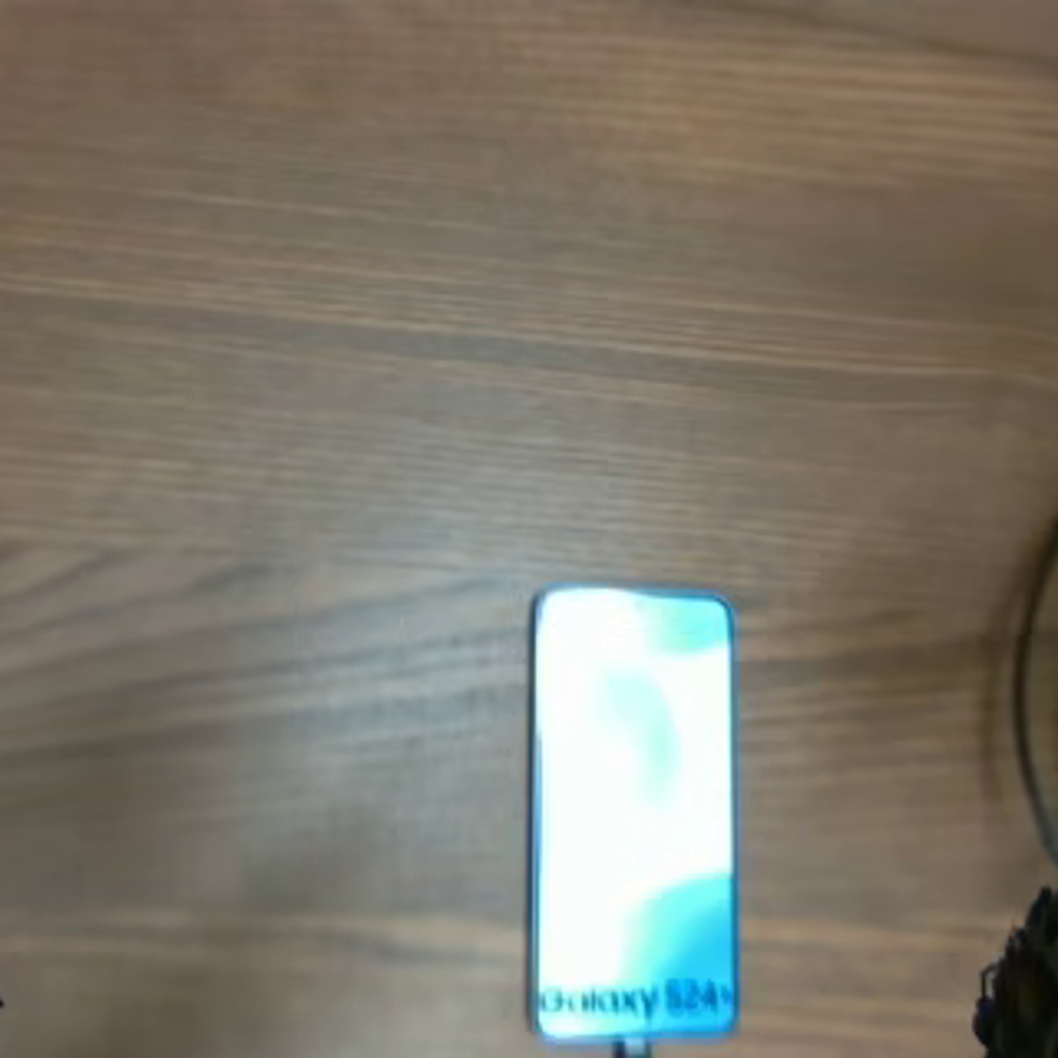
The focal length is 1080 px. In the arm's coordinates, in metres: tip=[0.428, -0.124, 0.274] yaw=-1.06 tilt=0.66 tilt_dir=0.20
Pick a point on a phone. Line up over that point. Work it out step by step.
Phone: pixel (629, 643)
Going straight down, the gripper lands at: (311, 831)
Offset right in the image ≈ 0.112 m
Offset up in the image ≈ 0.068 m
Image right, in the arm's axes = (cos(yaw), sin(yaw)) = (cos(-1.06), sin(-1.06)) = (0.489, -0.872)
Image up, in the arm's axes = (-sin(yaw), cos(yaw)) = (0.872, 0.489)
Move = offset right * image right + offset up * image up = 0.112 * (0.489, -0.872) + 0.068 * (0.872, 0.489) = (0.114, -0.064) m
Target = tip + move = (0.428, -0.124) + (0.114, -0.064) = (0.542, -0.188) m
Length of the move = sqrt(0.114^2 + (-0.064)^2) = 0.131 m
Lined up before moving (within 0.02 m)? 0.131 >= 0.02, so no
